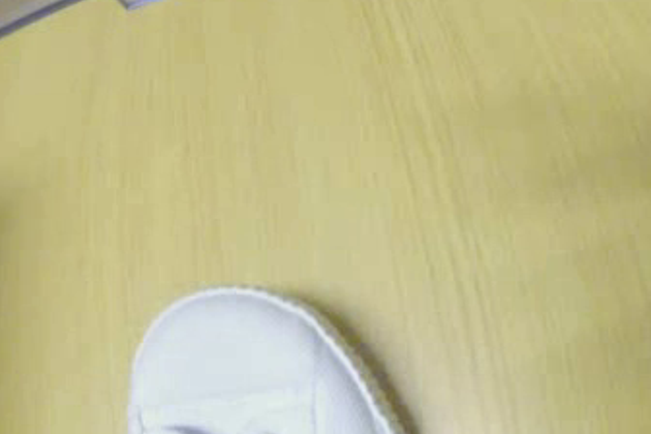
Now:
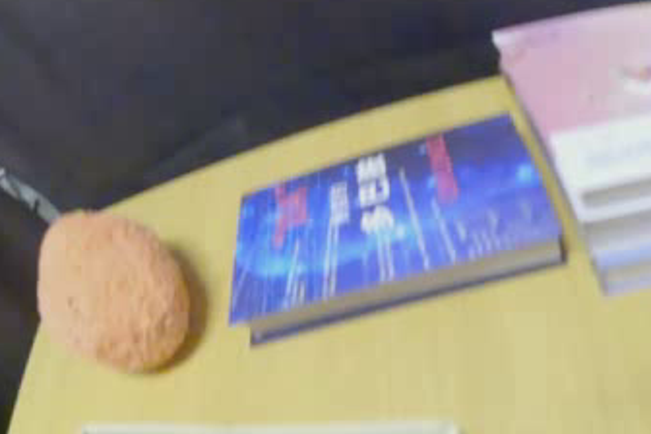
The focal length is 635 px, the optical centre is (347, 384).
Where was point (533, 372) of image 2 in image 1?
[30, 110]
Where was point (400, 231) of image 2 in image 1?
out of view
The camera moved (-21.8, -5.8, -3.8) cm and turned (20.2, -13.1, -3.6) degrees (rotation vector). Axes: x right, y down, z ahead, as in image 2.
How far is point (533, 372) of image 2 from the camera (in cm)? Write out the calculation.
Same point in image 1: (30, 110)
Lens distortion: too large to triangulate
Depth: about 41.0 cm
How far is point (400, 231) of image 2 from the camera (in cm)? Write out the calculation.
Same point in image 1: out of view, so can't triangulate
Depth: about 46.9 cm
